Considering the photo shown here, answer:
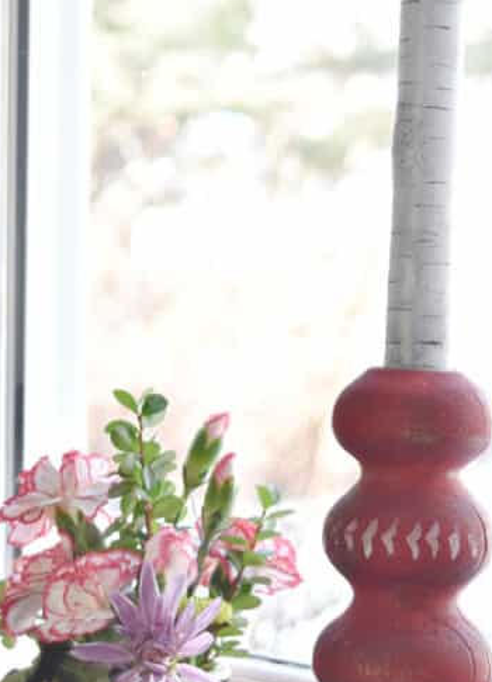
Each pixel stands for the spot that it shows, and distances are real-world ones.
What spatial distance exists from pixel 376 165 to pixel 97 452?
0.27 meters

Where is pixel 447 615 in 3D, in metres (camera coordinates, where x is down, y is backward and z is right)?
(0.13, -0.86, 0.09)

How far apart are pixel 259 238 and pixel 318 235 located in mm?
44

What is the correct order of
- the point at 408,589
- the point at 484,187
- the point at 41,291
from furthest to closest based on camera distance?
1. the point at 41,291
2. the point at 484,187
3. the point at 408,589

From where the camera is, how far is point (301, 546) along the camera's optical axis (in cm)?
109

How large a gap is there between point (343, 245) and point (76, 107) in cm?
23

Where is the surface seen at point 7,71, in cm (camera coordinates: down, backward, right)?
(-17, -119, -15)

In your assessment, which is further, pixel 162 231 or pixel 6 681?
pixel 162 231

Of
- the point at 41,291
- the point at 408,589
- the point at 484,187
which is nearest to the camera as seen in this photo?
the point at 408,589

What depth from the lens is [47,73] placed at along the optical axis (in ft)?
3.93

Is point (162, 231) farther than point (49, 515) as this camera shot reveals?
Yes

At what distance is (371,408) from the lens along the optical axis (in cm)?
85

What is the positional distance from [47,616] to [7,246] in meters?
0.34

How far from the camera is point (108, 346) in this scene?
119 centimetres

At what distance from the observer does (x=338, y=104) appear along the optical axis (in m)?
1.07

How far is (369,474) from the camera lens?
2.83 ft

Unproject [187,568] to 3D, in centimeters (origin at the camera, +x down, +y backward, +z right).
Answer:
(11, -93, -3)

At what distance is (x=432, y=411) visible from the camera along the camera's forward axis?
2.76 feet

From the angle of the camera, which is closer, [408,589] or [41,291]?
[408,589]

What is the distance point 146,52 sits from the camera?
1164 mm

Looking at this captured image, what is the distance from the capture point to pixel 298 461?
110cm

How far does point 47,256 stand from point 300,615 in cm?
29

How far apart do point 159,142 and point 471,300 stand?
24 centimetres
